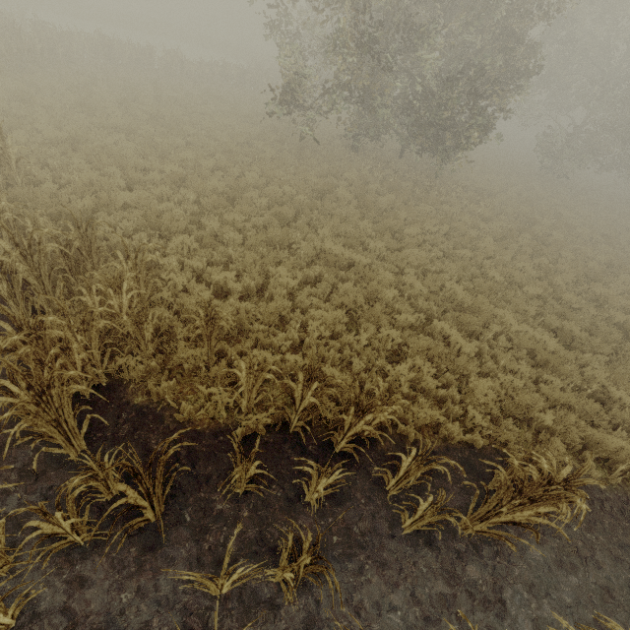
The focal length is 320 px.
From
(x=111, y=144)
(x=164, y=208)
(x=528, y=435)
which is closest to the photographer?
(x=528, y=435)

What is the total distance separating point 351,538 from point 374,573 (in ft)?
1.51

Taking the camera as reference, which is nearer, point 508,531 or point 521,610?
point 521,610

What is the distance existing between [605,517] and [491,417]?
7.33ft

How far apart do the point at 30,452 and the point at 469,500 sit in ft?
21.5

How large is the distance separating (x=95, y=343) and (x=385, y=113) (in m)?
17.5

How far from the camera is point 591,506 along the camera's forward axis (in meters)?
5.57

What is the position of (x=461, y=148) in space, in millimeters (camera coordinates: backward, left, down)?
(-15773, -7320, -8355)

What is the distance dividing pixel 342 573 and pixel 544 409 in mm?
5459

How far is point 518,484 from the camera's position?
4.59 m

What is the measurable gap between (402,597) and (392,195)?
45.4ft

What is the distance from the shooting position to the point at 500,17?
46.6 feet

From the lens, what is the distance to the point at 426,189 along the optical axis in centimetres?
1684

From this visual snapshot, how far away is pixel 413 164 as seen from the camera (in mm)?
19906

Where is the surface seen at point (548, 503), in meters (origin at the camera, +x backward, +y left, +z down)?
(-4.27, -3.17, 2.56)

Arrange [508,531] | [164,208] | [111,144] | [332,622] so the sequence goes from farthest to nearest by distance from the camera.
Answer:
[111,144] → [164,208] → [508,531] → [332,622]

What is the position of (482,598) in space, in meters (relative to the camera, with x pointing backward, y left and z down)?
(-4.23, -2.26, 3.80)

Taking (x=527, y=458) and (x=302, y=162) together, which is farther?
(x=302, y=162)

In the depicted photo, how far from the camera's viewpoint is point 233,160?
45.2ft

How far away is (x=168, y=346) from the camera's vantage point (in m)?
6.04

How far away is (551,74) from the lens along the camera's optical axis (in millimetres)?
25984

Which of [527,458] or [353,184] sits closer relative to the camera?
[527,458]

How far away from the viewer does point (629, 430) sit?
6996 mm
